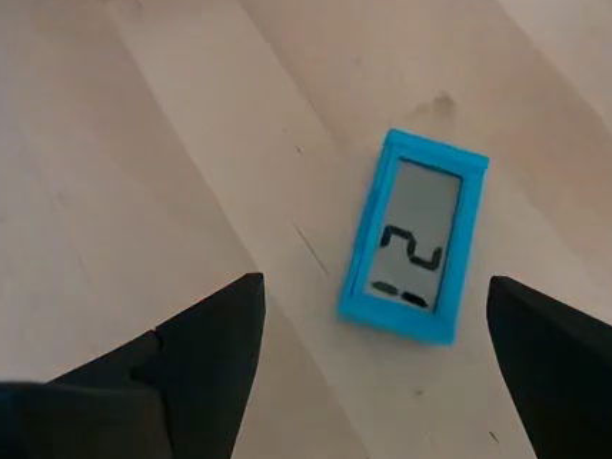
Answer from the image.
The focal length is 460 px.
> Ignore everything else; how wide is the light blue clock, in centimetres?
3.6 cm.
